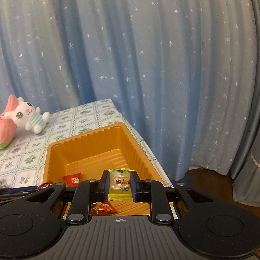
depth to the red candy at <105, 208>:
24 centimeters
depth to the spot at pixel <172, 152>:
97 centimeters
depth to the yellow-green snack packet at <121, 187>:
12 centimeters
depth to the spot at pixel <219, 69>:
74 centimeters
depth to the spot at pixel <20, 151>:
45 centimeters
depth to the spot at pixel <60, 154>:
36 centimeters
